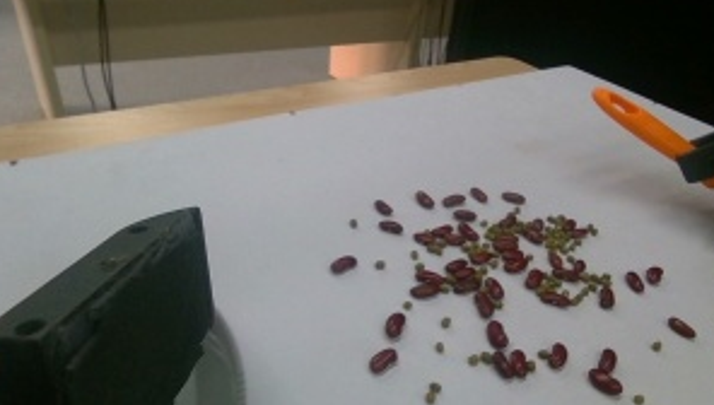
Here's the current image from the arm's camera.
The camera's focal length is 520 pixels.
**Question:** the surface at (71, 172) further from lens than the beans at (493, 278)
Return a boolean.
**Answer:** true

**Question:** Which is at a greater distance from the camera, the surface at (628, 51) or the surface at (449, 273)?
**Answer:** the surface at (628, 51)

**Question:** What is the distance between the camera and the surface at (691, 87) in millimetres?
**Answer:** approximately 842 mm

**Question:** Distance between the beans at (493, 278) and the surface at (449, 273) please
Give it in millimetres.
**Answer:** approximately 24 mm

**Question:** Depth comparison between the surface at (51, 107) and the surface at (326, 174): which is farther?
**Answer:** the surface at (51, 107)

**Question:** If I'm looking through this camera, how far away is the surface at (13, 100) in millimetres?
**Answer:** approximately 1978 mm

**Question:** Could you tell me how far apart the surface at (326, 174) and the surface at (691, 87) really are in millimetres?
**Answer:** approximately 775 mm

